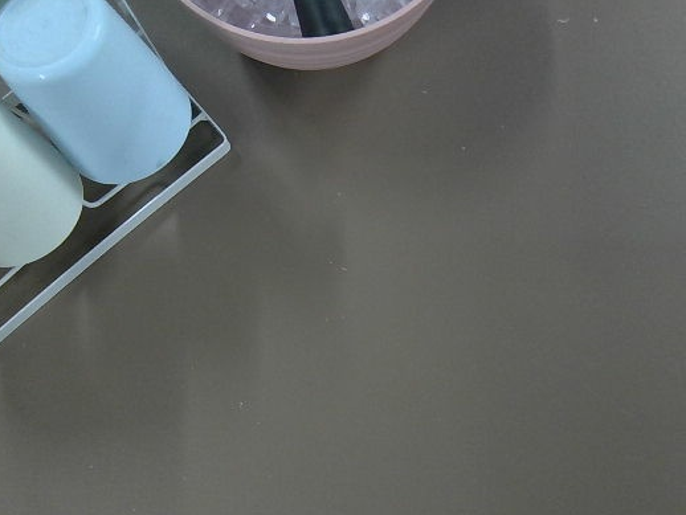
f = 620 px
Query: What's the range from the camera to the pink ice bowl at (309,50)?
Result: 35.6cm from the camera.
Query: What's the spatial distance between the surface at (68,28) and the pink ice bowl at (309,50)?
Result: Roughly 13.0cm.
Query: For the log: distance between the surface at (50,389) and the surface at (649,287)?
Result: Around 40.0cm.
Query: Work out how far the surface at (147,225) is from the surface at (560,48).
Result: Best guess: 31.6cm.
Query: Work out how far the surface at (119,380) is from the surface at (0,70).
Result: The distance is about 20.6cm.
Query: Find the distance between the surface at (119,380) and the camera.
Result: Depth: 40.3cm.
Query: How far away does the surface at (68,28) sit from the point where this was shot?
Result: 27.9cm.
